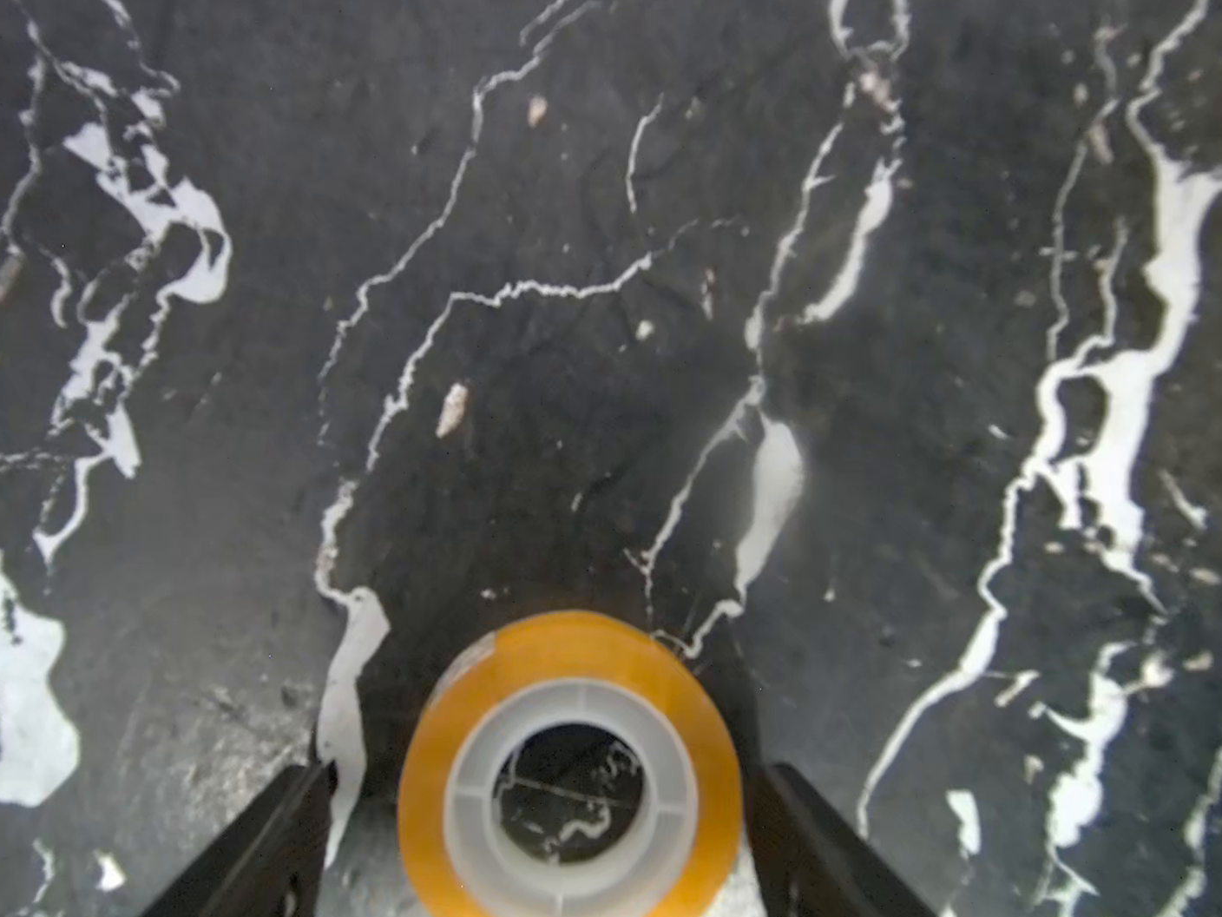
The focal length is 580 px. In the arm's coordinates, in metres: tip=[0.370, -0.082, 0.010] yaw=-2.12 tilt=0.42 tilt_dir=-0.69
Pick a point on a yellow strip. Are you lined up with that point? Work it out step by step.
Yellow strip: at (552, 646)
Going straight down, the gripper lands at: (542, 786)
Error right in the image ≈ 0.001 m
Error up in the image ≈ 0.025 m
Image right, in the arm's axes = (cos(yaw), sin(yaw)) = (cos(-2.12), sin(-2.12)) = (-0.522, -0.853)
Image up, in the arm's axes = (-sin(yaw), cos(yaw)) = (0.853, -0.522)
Move = error right · image right + error up · image up = 0.001 · (-0.522, -0.853) + 0.025 · (0.853, -0.522) = (0.021, -0.014) m
Goal = tip + move = (0.370, -0.082) + (0.021, -0.014) = (0.391, -0.096) m
Length of the move = √(0.021² + (-0.014)²) = 0.025 m
Lined up (within 0.02 m)? 0.025 ≥ 0.02, so no
